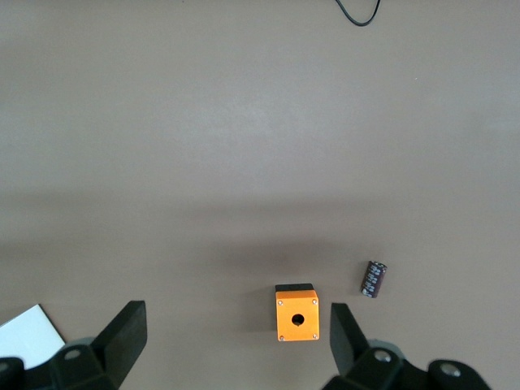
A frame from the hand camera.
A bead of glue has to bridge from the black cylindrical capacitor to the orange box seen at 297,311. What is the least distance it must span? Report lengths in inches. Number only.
3.5
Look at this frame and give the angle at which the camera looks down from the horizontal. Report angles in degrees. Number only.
83
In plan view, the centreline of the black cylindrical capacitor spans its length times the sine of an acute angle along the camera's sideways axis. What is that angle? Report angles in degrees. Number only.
14
